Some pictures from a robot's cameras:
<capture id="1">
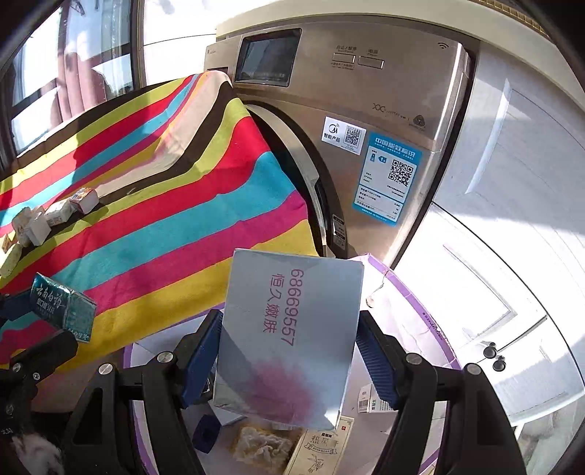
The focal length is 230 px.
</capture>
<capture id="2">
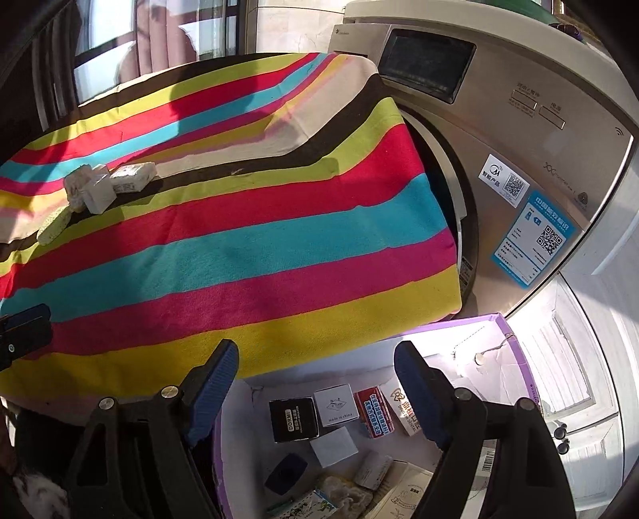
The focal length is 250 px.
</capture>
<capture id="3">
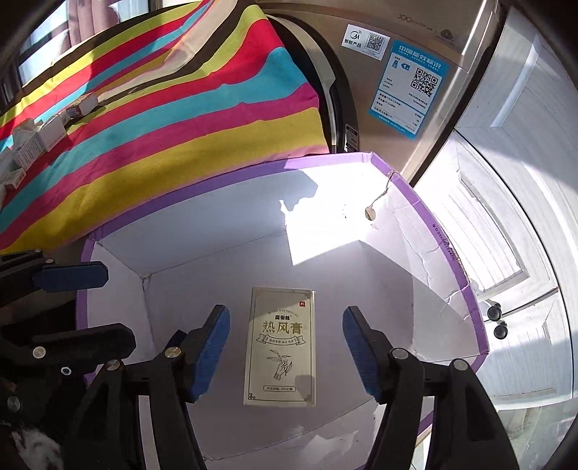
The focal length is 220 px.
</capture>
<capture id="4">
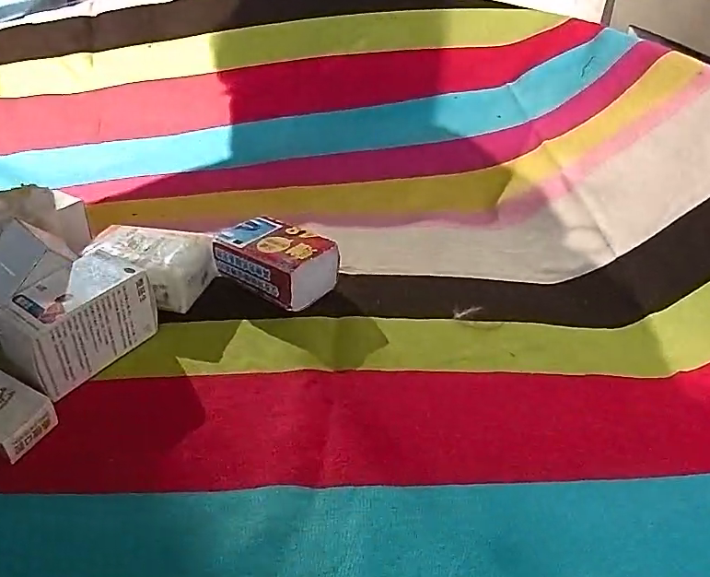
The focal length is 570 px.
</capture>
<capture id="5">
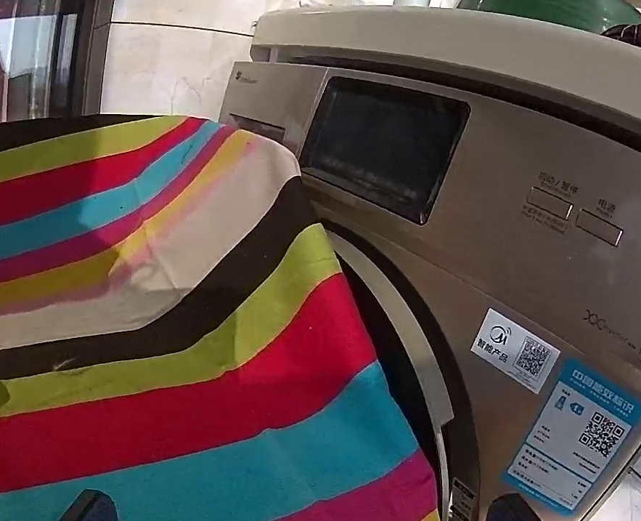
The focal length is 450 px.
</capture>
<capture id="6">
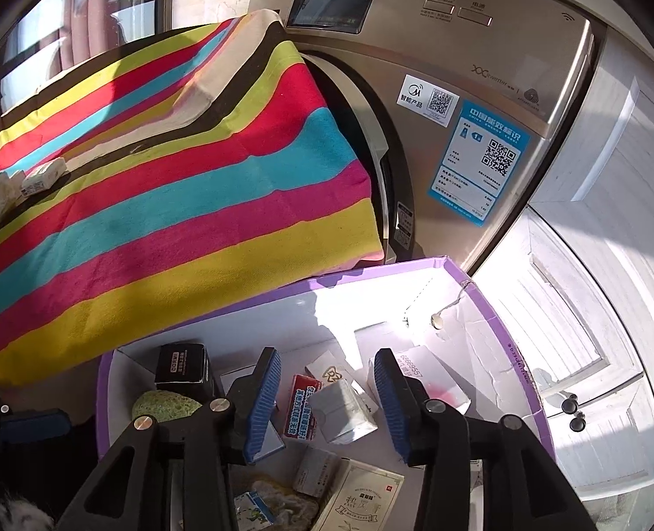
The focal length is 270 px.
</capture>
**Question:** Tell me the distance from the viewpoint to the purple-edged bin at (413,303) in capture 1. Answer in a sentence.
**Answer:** From the lens, the purple-edged bin at (413,303) in capture 1 is about 22.0 centimeters away.

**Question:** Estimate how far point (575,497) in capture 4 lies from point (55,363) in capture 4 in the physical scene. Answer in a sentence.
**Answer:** distance from point (55,363) in capture 4 to point (575,497) in capture 4 is roughly 22.6 centimeters

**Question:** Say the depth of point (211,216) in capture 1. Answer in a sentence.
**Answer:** Relative to the camera, point (211,216) in capture 1 sits at a depth of 25.1 centimeters.

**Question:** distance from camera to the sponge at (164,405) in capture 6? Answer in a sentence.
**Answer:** The sponge at (164,405) in capture 6 lies at roughly 13.9 centimeters from the camera.

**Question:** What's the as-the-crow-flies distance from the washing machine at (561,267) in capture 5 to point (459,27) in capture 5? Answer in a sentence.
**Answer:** The vector from the washing machine at (561,267) in capture 5 to point (459,27) in capture 5 has a length of 22.5 centimeters.

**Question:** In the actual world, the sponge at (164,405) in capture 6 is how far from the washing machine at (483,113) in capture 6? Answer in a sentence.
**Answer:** The estimated distance from the washing machine at (483,113) in capture 6 to the sponge at (164,405) in capture 6 is 33.0 centimeters.

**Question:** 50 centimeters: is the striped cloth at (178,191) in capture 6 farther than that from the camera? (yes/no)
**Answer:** No

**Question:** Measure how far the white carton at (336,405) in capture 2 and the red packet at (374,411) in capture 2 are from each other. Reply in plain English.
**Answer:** Straight-line distance, the white carton at (336,405) in capture 2 to the red packet at (374,411) in capture 2: 4.4 centimeters.

